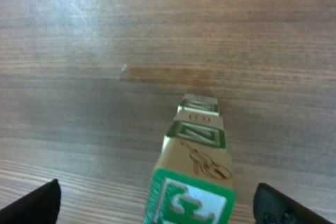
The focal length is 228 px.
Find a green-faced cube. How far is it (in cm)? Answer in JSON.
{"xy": [188, 205], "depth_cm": 8.2}
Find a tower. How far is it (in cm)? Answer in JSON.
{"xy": [196, 150], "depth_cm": 10.1}
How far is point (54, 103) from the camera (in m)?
0.265
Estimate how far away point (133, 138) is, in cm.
25.2
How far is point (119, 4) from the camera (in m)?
0.220
